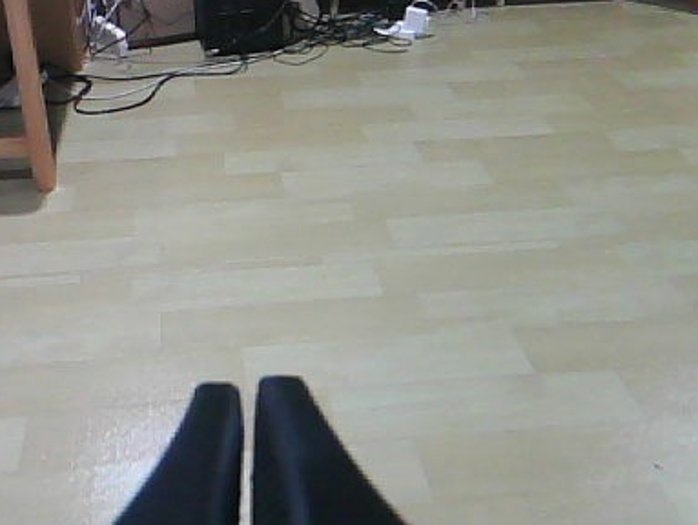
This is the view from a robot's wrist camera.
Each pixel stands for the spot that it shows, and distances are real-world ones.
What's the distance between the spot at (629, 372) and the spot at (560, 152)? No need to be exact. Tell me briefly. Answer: They're about 0.8 meters apart.
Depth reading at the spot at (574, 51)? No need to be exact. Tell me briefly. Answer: The depth is 2.9 meters.
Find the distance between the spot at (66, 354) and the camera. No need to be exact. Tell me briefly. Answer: 1.5 meters.
